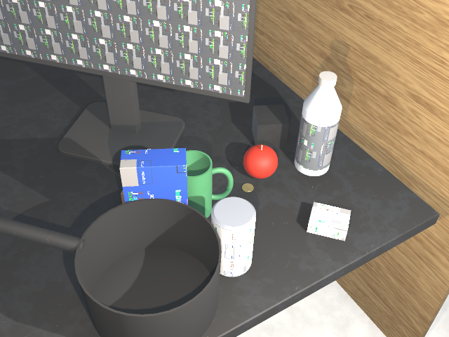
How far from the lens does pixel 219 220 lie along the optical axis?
766 millimetres

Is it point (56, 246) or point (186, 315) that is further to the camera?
point (56, 246)

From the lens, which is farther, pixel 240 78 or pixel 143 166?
pixel 240 78

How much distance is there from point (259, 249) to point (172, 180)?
0.204 meters

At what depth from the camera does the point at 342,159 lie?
41.16 inches

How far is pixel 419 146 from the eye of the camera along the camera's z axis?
1180 mm

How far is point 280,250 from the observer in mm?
881

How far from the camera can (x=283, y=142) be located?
3.474ft

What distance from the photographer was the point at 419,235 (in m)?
1.283

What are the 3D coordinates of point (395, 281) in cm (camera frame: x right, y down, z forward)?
(46.0, 30.3, 143.4)

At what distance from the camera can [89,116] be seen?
1.110 m

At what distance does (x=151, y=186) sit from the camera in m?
0.786

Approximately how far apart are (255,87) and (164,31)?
380mm

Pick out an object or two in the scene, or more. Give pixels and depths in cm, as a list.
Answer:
- box [329, 221]: 89.2 cm
- monitor [131, 55]: 92.8 cm

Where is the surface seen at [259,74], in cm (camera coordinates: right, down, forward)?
(8.2, -22.2, 125.4)

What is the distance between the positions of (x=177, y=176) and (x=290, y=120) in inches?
16.83

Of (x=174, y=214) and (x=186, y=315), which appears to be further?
(x=174, y=214)

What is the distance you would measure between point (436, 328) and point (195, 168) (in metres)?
1.074
